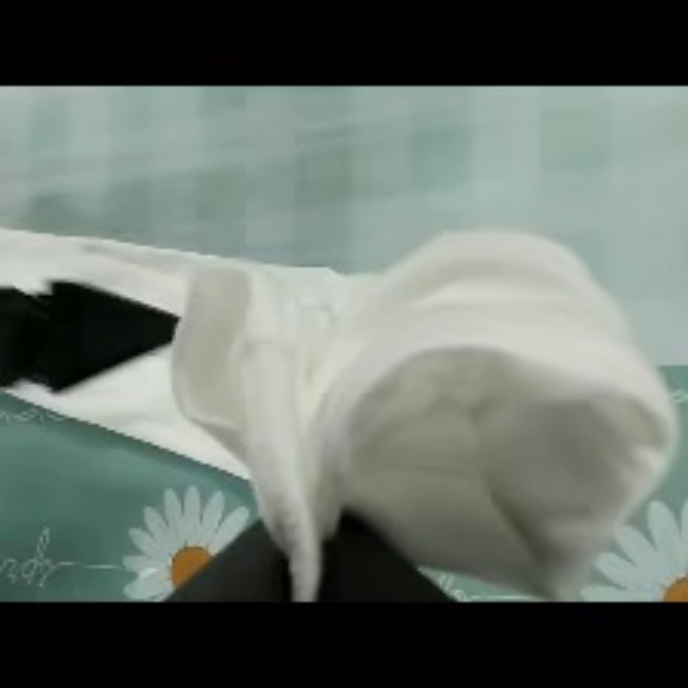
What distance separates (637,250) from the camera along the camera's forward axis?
40.7 cm

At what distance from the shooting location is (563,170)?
1.395 feet

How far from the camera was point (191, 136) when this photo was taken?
53.0cm

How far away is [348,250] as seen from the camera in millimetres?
475

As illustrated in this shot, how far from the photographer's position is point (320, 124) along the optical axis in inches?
19.26

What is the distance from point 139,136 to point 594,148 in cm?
33.0

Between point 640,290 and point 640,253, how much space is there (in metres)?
0.021

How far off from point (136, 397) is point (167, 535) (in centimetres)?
10.6

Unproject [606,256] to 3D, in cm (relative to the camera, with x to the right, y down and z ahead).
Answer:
(18.0, -7.4, 41.3)

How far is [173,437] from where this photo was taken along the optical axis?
0.521 meters

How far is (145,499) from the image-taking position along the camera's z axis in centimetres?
52.6

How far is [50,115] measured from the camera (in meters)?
0.585

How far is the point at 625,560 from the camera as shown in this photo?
1.313ft

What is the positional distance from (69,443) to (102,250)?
0.509 ft

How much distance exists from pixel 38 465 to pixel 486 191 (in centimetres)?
39.7

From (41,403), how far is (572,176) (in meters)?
0.423

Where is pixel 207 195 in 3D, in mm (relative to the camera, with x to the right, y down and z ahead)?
(-68, -139, 521)

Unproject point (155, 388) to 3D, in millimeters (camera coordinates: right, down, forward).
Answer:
(-108, 5, 527)
